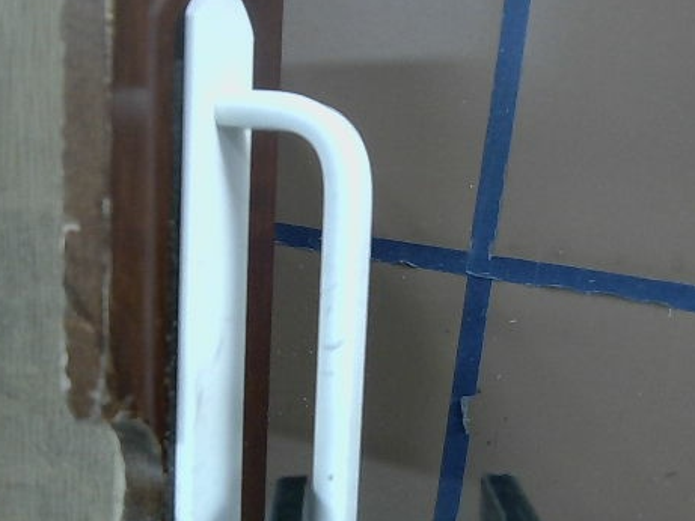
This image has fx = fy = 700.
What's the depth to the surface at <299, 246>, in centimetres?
30.9 cm.
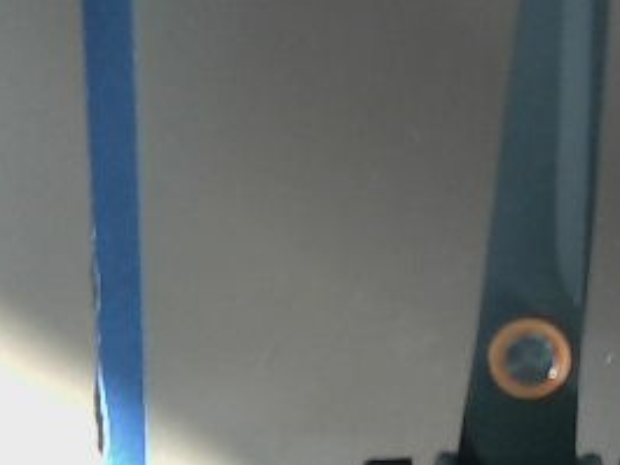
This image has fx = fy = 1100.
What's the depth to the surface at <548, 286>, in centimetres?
13.3 cm.
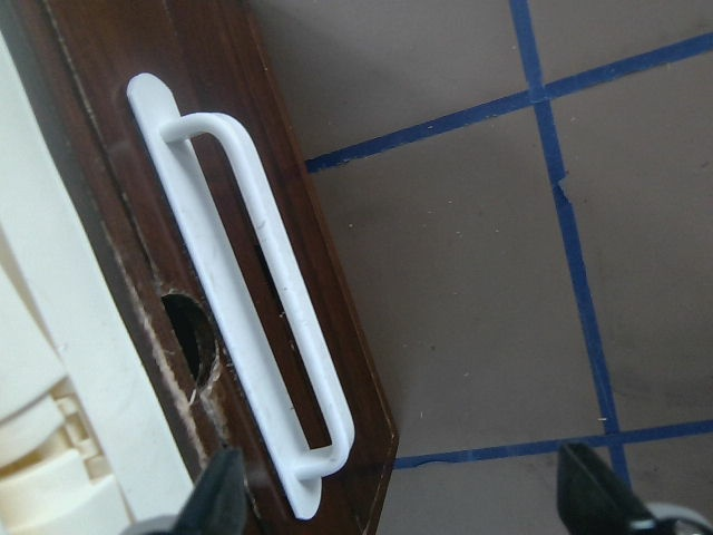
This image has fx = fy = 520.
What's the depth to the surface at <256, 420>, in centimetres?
22.6 cm.
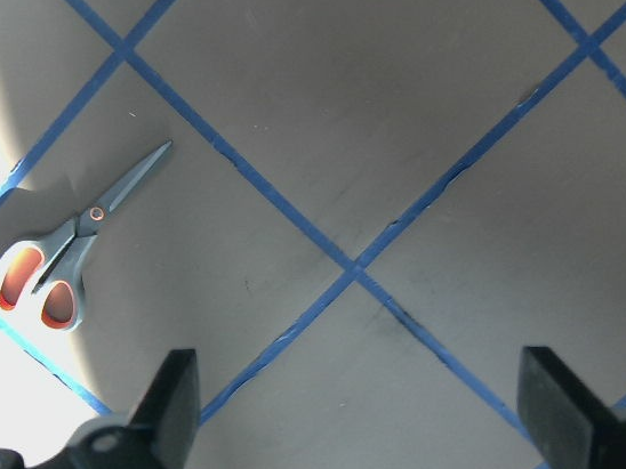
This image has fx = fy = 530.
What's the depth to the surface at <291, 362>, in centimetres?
44.2 cm.
